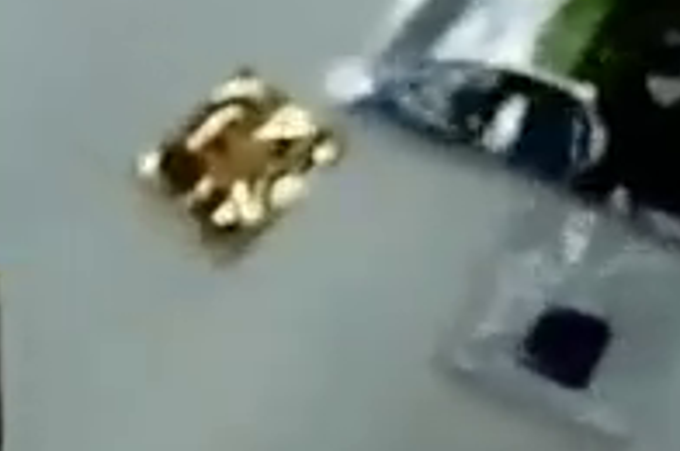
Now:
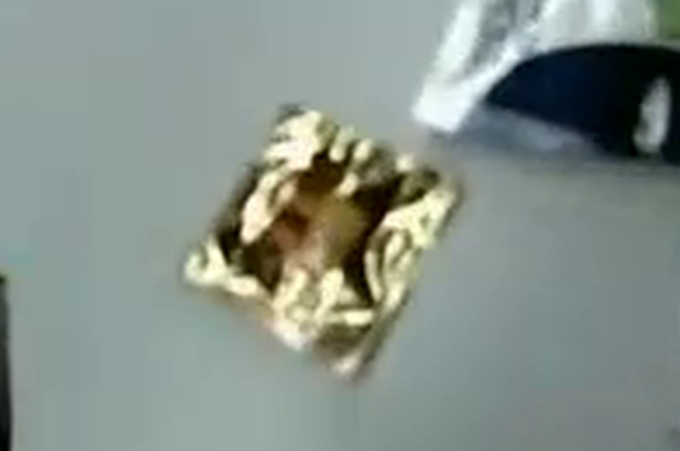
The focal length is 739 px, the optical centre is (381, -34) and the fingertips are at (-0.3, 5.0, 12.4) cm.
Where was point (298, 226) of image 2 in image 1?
[221, 152]
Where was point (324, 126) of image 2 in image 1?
[263, 87]
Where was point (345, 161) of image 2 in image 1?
[269, 115]
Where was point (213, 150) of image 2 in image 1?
[177, 89]
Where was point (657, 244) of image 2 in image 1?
[481, 221]
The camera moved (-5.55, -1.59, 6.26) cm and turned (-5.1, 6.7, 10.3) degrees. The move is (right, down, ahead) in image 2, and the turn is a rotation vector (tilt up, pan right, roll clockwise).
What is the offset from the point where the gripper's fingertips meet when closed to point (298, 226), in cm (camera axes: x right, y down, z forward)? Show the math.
Match in image 1: (221, 152)
Lens distortion: small
Corrected for the turn = (221, 152) rotated by (5.1, -6.7, -10.3) degrees = (163, 122)
Shift in x = 163 - 298 = -135 px
Pixels from centre = 163 - 381 = -218 px
Depth = (focal length * move right - pixels from centre * move ahead) / shift = (739 * (-5.55) - (-218) * 6.26) / (-135) = (-4101.45 - (-1364.68)) / (-135) = -2736.77 / (-135) = 20.3 cm
Right of the camera ~ -2.4 cm
Down from the camera ~ 7.5 cm
Offset = (right, down, depth) - fingertips = (-2.4, 7.5, 20.3) - (-0.3, 5.0, 12.4) = (-2.1, 2.5, 7.9) cm
Between the fingers? no
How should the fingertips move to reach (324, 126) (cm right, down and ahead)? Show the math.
Match in image 1: (263, 87)
Lens distortion: small
Corrected for the turn = (263, 87) rotated by (5.1, -6.7, -10.3) degrees = (193, 50)
Shift in x = 193 - 324 = -131 px
Pixels from centre = 193 - 381 = -188 px
Depth = (focal length * move right - pixels from centre * move ahead) / shift = (739 * (-5.55) - (-188) * 6.26) / (-131) = (-4101.45 - (-1176.88)) / (-131) = -2924.57 / (-131) = 22.3 cm
Right of the camera = (x - centre x) * depth / focal length = (324 - 381) * 22.3 / 739 = -1.7 cm
Down from the camera = (y - centre y) * depth / focal length = (126 - (-34)) * 22.3 / 739 = 4.8 cm
Offset = (right, down, depth) - fingertips = (-1.7, 4.8, 22.3) - (-0.3, 5.0, 12.4) = (-1.4, -0.2, 9.9) cm
Between the fingers? no
